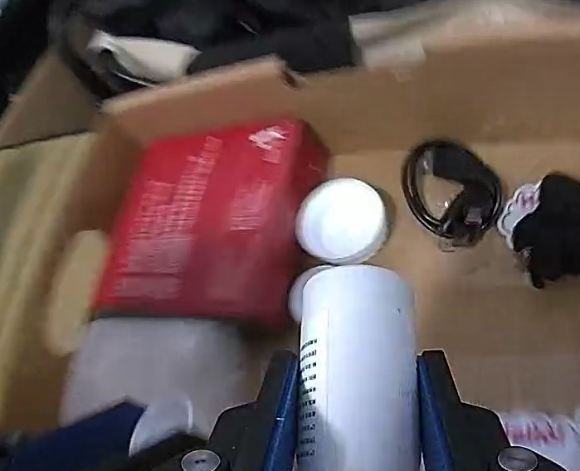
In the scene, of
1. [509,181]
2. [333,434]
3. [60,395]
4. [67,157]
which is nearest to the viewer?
[333,434]

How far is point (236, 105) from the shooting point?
0.824ft

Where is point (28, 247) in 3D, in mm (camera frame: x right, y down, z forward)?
(-217, 10, 382)

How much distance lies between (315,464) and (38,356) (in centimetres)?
19.7

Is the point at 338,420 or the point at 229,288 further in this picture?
the point at 229,288

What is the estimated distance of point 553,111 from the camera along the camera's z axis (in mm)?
198

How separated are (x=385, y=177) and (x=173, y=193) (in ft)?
0.356

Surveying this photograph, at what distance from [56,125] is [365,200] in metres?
0.469

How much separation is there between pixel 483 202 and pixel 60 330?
0.273 metres

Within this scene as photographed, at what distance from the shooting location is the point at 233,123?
0.262 meters

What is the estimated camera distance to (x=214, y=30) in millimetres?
412

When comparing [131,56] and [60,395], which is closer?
[60,395]

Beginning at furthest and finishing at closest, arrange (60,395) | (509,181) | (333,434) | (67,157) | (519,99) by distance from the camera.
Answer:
(67,157), (60,395), (509,181), (519,99), (333,434)

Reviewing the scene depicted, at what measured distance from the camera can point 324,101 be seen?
0.769 feet

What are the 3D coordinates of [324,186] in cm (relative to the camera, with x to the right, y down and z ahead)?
(1.6, -2.3, 24.0)

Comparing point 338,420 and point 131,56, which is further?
point 131,56

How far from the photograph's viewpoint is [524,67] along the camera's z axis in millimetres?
185

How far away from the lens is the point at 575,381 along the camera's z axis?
0.550 ft

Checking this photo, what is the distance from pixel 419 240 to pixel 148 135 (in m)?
0.164

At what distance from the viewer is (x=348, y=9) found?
0.370m

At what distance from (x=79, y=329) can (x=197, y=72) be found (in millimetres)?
215

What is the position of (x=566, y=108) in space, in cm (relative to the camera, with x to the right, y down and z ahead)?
(11.9, -5.6, 19.4)

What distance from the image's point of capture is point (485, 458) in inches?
3.01
